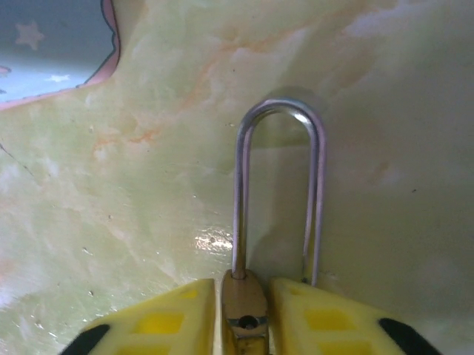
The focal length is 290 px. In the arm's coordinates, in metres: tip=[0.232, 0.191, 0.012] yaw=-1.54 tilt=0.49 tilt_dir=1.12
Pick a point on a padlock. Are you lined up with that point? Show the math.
Padlock: at (244, 307)
Going straight down, the gripper lands at: (244, 290)
Error right in the image ≈ 0.004 m
Error up in the image ≈ 0.003 m
Image right, in the arm's axes = (cos(yaw), sin(yaw)) = (cos(-1.54), sin(-1.54)) = (0.031, -1.000)
Image up, in the arm's axes = (-sin(yaw), cos(yaw)) = (1.000, 0.031)
Move = error right × image right + error up × image up = 0.004 × (0.031, -1.000) + 0.003 × (1.000, 0.031) = (0.003, -0.004) m
New position = tip + move = (0.232, 0.191) + (0.003, -0.004) = (0.235, 0.187) m
Length of the move = √(0.003² + (-0.004)²) = 0.005 m
Lined up (within 0.02 m)? 0.005 < 0.02, so yes
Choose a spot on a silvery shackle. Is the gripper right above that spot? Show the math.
Silvery shackle: at (238, 192)
Going straight down, the gripper lands at: (244, 290)
Error right in the image ≈ -0.003 m
Error up in the image ≈ 0.032 m
Image right, in the arm's axes = (cos(yaw), sin(yaw)) = (cos(-1.54), sin(-1.54)) = (0.031, -1.000)
Image up, in the arm's axes = (-sin(yaw), cos(yaw)) = (1.000, 0.031)
Move = error right × image right + error up × image up = -0.003 × (0.031, -1.000) + 0.032 × (1.000, 0.031) = (0.032, 0.004) m
New position = tip + move = (0.232, 0.191) + (0.032, 0.004) = (0.264, 0.195) m
Length of the move = √(0.032² + 0.004²) = 0.032 m
Lined up (within 0.02 m)? 0.032 ≥ 0.02, so no
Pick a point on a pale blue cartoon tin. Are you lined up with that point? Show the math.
Pale blue cartoon tin: at (44, 44)
Going straight down, the gripper lands at: (244, 290)
Error right in the image ≈ -0.048 m
Error up in the image ≈ 0.076 m
Image right, in the arm's axes = (cos(yaw), sin(yaw)) = (cos(-1.54), sin(-1.54)) = (0.031, -1.000)
Image up, in the arm's axes = (-sin(yaw), cos(yaw)) = (1.000, 0.031)
Move = error right × image right + error up × image up = -0.048 × (0.031, -1.000) + 0.076 × (1.000, 0.031) = (0.075, 0.050) m
New position = tip + move = (0.232, 0.191) + (0.075, 0.050) = (0.307, 0.241) m
Length of the move = √(0.075² + 0.050²) = 0.090 m
Lined up (within 0.02 m)? 0.090 ≥ 0.02, so no
